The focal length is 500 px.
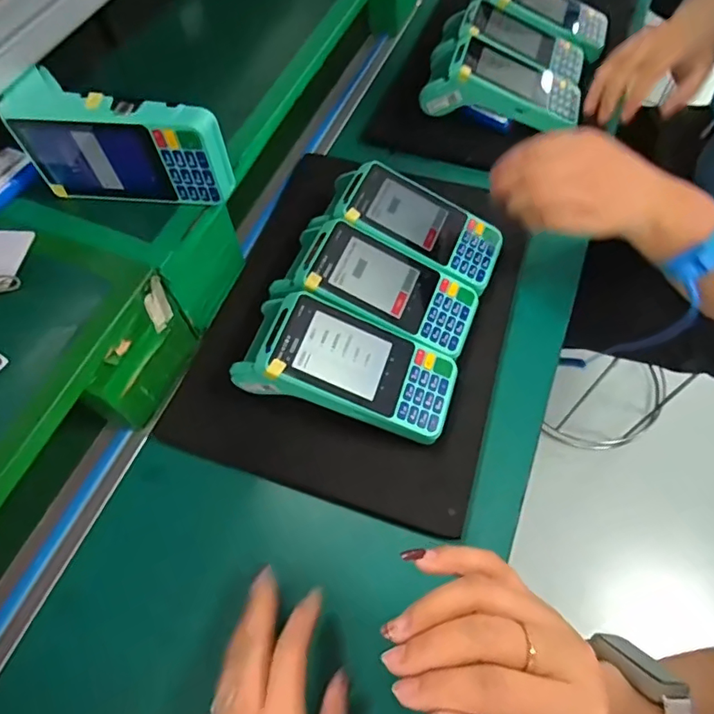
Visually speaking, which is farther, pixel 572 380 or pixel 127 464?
pixel 572 380

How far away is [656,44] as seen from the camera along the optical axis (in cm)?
45.9

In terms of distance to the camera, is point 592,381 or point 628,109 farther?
point 592,381

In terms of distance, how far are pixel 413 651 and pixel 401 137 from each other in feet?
1.696

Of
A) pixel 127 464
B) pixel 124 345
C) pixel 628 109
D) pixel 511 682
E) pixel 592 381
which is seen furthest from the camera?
pixel 592 381

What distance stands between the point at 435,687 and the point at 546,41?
649 mm

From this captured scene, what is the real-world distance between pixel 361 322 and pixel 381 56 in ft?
1.442

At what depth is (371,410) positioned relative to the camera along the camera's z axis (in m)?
0.374

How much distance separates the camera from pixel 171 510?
383 mm

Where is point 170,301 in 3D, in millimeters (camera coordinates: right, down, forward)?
(-147, -44, 393)

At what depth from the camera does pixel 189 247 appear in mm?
390

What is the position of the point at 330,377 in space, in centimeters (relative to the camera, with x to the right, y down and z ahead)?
(-2.0, 1.5, 37.6)

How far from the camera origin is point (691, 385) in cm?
105.0

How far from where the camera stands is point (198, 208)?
0.391 meters

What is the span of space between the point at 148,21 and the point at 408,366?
1.480ft

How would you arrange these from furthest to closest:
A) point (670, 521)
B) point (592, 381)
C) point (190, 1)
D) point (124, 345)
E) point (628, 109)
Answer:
point (670, 521) > point (592, 381) > point (190, 1) > point (628, 109) > point (124, 345)

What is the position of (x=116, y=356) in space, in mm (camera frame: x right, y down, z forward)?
(-170, 0, 352)

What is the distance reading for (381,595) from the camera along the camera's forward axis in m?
0.357

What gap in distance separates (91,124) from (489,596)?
37.6cm

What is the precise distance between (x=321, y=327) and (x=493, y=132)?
1.104 feet

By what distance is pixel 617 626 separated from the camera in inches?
46.87

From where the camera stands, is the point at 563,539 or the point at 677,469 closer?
the point at 677,469

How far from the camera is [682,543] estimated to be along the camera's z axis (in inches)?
45.46
